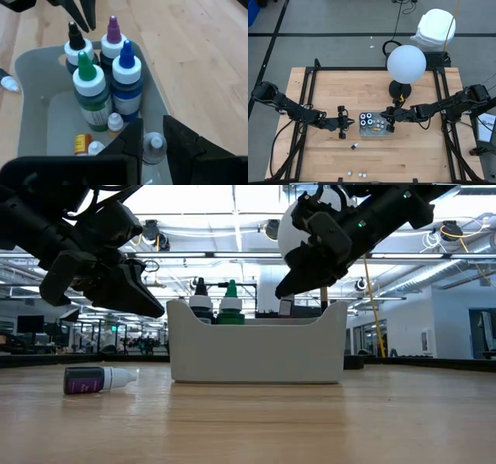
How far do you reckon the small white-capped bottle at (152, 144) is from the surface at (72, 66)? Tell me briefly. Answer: Somewhere around 0.125 m.
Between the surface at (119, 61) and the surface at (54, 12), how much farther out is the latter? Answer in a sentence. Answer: The gap is 0.228 m.
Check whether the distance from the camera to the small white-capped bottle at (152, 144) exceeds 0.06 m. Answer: yes
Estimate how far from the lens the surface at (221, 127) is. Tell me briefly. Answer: Somewhere near 0.225 m.
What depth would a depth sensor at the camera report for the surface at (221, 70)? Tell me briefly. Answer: 0.288 m or so.
